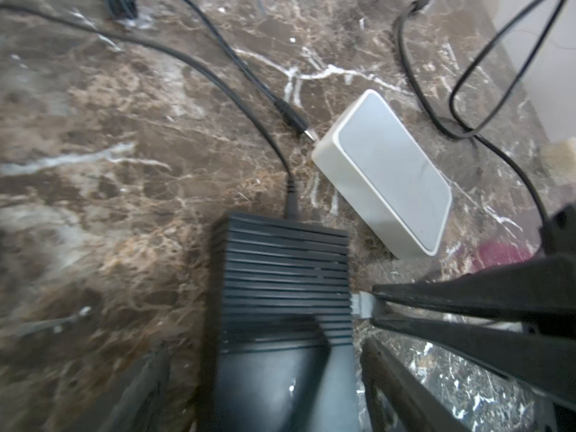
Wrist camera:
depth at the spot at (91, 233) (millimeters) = 92
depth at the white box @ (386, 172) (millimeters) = 166
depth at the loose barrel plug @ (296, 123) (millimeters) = 158
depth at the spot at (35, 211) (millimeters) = 84
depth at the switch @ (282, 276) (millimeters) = 102
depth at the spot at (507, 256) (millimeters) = 278
